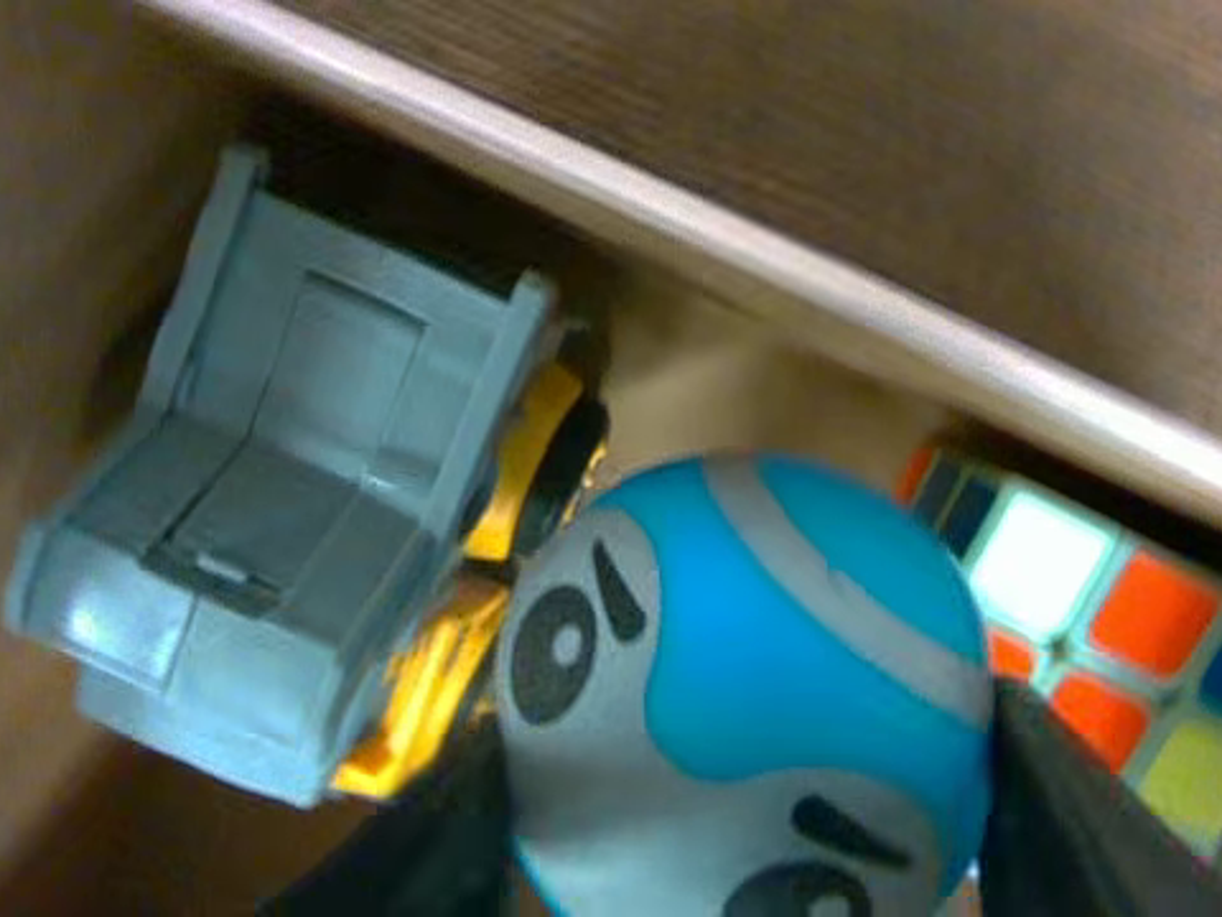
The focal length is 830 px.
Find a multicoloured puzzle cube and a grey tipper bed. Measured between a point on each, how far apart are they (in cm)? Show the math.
Multicoloured puzzle cube: pixel (1136, 640), depth ≈ 12.0 cm
Grey tipper bed: pixel (299, 587), depth ≈ 10.6 cm
Offset in the image plane ≈ 11.6 cm
Depth offset = 12.0 − 10.6 = 1.4 cm
Distance = √(offset in the image plane² + depth offset²) = √(11.6² + 1.4²) = 11.7 cm
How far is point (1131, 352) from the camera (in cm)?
17.2
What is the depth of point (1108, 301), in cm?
17.1
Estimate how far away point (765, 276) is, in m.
0.079
